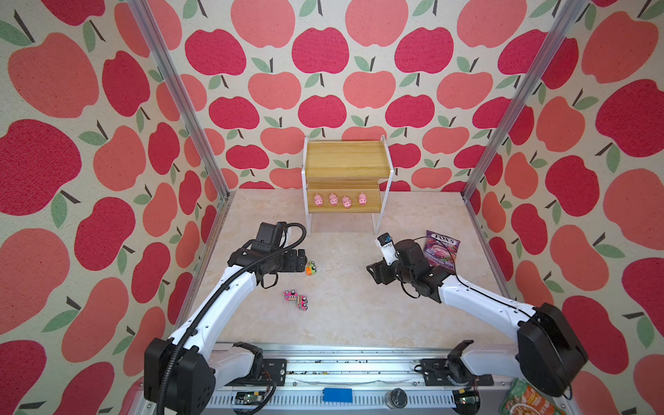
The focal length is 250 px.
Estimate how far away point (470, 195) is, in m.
1.259
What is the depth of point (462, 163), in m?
1.145
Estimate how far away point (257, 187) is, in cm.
126.4
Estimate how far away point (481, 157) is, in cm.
110.5
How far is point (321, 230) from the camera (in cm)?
109.7
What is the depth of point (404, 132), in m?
1.044
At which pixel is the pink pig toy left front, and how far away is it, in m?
(318, 200), 0.958 m
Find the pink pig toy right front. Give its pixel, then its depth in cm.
(333, 199), 95.9 cm
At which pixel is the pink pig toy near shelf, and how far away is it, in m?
(362, 198), 0.963 m
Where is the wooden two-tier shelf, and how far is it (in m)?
(349, 176), 0.823 m
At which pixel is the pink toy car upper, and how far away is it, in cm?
(292, 296), 88.2 cm
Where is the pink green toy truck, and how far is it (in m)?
(302, 300), 0.874 m
